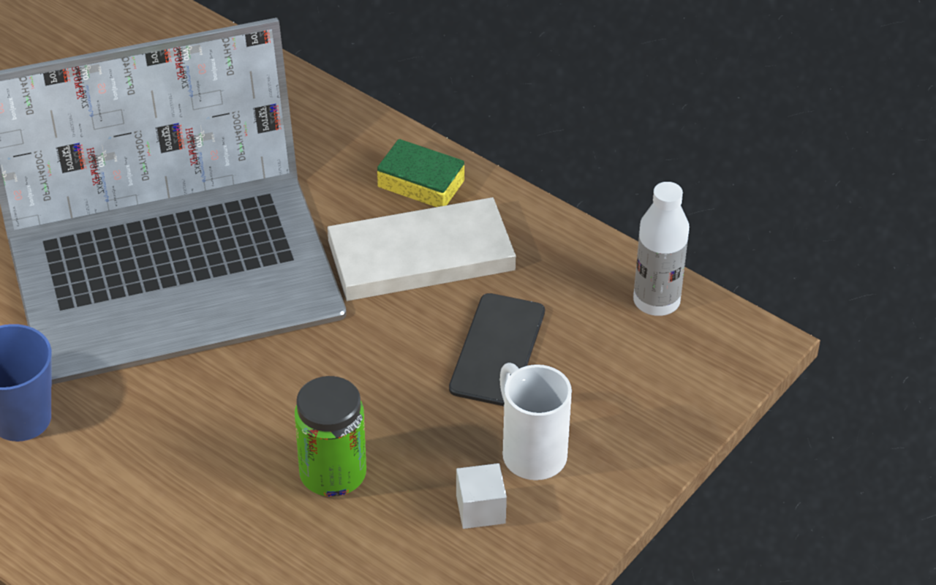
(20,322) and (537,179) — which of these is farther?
(537,179)

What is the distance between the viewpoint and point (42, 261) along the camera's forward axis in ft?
7.795

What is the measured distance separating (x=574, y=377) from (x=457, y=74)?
183.2cm

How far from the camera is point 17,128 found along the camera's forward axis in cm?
232.9

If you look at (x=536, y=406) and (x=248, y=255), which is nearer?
(x=536, y=406)

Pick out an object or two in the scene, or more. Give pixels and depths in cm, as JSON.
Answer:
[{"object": "cube", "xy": [481, 496], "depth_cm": 211.5}, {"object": "phone", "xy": [495, 346], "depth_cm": 229.9}]

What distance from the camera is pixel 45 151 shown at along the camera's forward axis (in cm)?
235.5

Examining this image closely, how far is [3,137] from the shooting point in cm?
233.0

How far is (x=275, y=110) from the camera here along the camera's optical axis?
241.4 cm

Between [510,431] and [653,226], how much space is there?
282 mm

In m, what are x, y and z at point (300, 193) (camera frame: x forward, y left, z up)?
(2.454, 0.193, 0.114)

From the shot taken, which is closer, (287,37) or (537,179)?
(537,179)

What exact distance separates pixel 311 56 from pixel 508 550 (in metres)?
2.096

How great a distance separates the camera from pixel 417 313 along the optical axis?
2.343m

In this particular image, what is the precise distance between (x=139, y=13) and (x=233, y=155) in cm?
36.0

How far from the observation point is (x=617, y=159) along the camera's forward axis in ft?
12.722

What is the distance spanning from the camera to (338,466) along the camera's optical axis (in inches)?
83.75

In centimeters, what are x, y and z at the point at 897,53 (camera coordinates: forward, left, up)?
(408.9, -82.4, 46.0)
